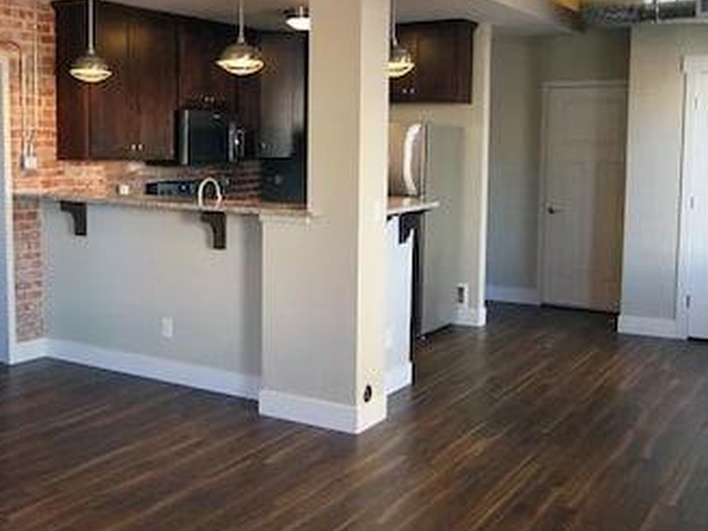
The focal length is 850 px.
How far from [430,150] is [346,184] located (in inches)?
88.5

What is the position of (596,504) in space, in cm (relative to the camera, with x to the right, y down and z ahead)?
(100, 98, 366)

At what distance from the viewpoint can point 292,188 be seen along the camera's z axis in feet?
25.7

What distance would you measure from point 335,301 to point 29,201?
2.47 meters

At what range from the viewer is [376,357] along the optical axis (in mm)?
4519

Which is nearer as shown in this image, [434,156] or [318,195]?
[318,195]

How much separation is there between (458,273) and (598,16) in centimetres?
222

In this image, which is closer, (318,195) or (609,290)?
(318,195)

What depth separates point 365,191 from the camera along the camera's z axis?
4280 mm

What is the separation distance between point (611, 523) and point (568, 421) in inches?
47.7

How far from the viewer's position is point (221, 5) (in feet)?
19.0

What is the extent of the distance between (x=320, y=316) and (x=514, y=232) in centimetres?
391

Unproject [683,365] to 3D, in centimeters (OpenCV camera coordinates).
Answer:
(220, 66, 592)

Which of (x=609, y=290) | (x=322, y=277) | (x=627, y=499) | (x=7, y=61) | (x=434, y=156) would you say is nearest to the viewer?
(x=627, y=499)

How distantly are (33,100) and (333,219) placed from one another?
2.51m

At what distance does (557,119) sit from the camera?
299 inches

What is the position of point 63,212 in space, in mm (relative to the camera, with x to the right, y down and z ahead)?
(-1936, -352, 5524)

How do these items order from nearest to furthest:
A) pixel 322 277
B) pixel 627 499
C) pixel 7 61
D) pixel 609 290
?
pixel 627 499 → pixel 322 277 → pixel 7 61 → pixel 609 290

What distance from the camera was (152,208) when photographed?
16.7 feet

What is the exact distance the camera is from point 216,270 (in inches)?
195

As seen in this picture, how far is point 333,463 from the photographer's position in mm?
3994

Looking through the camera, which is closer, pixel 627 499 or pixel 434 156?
pixel 627 499

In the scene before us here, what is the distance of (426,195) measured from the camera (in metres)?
6.37
